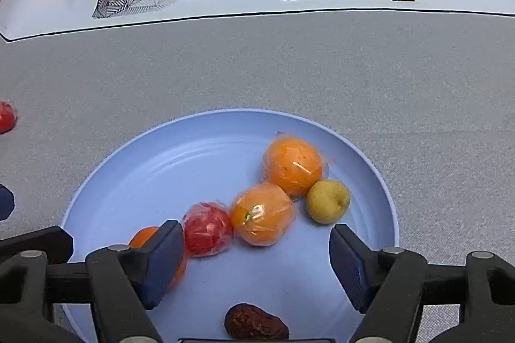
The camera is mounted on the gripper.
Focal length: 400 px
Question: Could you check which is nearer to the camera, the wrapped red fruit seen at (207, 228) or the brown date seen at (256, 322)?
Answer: The brown date

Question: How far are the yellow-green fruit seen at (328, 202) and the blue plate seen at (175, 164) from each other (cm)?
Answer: 11.8 centimeters

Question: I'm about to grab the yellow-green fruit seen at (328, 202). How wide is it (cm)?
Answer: 2.6 centimeters

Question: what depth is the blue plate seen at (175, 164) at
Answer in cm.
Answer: 28.8 centimeters

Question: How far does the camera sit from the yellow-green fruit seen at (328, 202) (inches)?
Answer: 9.1 inches

